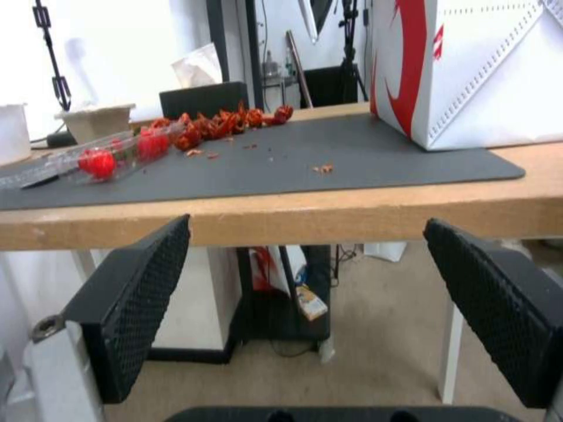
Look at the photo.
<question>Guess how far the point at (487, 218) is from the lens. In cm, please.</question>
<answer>The depth of the point at (487, 218) is 18.8 cm.</answer>
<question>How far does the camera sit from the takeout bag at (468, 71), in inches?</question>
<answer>Along the camera's viewing axis, the takeout bag at (468, 71) is 10.5 in out.</answer>
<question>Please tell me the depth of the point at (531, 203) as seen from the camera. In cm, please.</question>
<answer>Relative to the camera, the point at (531, 203) sits at a depth of 18.2 cm.</answer>
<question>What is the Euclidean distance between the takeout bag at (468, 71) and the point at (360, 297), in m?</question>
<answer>Straight-line distance, the takeout bag at (468, 71) to the point at (360, 297): 1.245 m.</answer>
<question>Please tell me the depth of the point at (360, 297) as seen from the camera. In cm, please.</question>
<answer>The distance between the lens and the point at (360, 297) is 142.0 cm.</answer>
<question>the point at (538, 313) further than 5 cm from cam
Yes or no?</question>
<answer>Yes</answer>
